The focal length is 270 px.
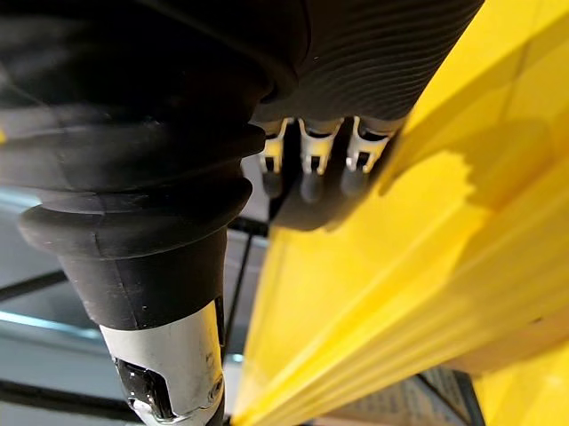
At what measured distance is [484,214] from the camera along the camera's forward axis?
0.094 meters

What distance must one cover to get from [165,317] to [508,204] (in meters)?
0.108

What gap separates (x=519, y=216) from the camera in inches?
3.08

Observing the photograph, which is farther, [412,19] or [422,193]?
[422,193]

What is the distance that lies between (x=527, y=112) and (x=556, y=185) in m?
0.021

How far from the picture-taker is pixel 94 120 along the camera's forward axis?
0.046 metres

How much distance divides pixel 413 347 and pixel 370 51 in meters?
0.127

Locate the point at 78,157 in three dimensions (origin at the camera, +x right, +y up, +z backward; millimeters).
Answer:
(-35, 12, -47)

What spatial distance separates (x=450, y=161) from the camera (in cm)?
11.9

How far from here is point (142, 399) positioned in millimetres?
82

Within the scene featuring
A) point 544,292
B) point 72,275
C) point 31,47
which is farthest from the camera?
point 544,292

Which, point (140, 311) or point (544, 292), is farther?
point (544, 292)

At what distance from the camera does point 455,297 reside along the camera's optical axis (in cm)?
10.2

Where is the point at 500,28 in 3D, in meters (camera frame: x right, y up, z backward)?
(0.070, 0.062, -0.083)

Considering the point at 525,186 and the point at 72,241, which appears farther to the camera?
the point at 525,186

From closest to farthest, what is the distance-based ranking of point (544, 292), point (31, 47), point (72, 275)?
point (31, 47), point (72, 275), point (544, 292)

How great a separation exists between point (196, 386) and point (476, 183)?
0.123 meters

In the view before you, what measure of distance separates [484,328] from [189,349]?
121 mm

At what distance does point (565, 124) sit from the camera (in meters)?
0.078

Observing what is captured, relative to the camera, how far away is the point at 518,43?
75 mm

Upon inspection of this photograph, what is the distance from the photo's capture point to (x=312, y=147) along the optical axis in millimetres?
136

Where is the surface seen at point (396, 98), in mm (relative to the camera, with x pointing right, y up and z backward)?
(36, 38, -82)

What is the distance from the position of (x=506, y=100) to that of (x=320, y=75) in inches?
2.14
